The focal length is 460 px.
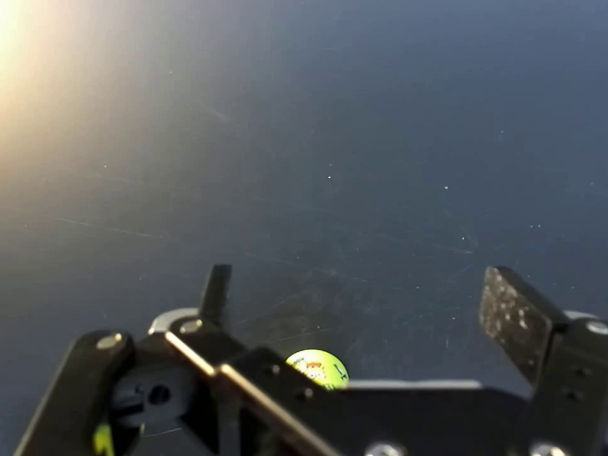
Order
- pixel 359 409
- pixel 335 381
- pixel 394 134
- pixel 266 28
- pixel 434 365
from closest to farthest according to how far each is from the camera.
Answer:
pixel 359 409, pixel 266 28, pixel 394 134, pixel 335 381, pixel 434 365

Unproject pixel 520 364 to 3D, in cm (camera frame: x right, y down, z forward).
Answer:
(6.3, 4.0, 14.1)

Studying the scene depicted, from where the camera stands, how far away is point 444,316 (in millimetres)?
533

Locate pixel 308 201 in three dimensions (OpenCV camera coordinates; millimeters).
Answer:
(4, -28, 492)

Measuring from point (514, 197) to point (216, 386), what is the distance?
46.6cm

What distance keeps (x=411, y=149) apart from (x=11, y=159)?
0.421 meters

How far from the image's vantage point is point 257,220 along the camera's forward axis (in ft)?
1.632

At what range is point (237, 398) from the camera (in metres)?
0.091

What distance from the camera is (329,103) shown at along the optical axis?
0.463 metres

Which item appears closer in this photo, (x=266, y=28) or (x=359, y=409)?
(x=359, y=409)

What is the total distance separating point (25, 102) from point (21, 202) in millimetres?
109

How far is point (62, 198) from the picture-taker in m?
0.490

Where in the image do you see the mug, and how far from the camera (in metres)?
(318, 367), 0.512 metres

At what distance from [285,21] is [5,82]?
0.951 ft

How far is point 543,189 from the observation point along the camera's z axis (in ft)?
1.613

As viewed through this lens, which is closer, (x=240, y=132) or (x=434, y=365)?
(x=240, y=132)

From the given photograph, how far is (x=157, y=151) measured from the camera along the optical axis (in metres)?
0.476

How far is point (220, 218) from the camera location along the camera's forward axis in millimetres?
497
